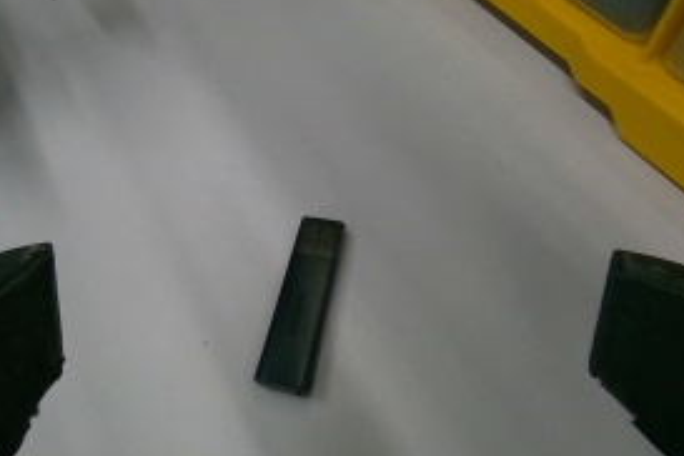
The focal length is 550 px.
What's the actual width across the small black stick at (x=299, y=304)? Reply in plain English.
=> 0.6 inches
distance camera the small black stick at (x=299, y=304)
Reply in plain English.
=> 7.1 inches from the camera.
